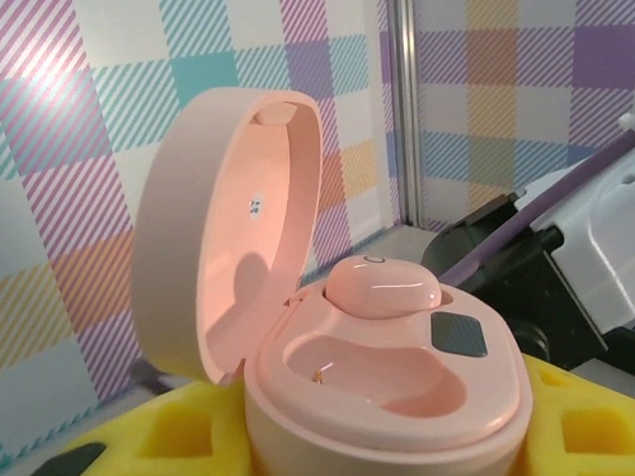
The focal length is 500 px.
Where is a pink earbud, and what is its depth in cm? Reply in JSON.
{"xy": [370, 287], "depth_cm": 8.4}
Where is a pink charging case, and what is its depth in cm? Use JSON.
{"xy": [423, 376], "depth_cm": 7.0}
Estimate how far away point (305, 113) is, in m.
0.089
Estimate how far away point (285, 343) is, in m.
0.071
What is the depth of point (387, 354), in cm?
7.2
